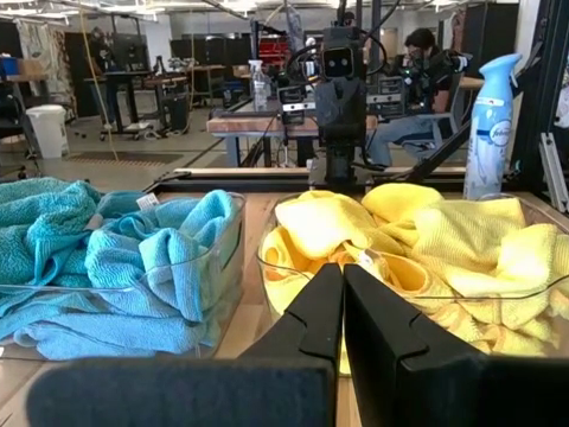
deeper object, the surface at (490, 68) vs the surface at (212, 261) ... the surface at (490, 68)
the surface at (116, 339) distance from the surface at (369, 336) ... 31cm
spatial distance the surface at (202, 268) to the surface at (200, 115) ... 493cm
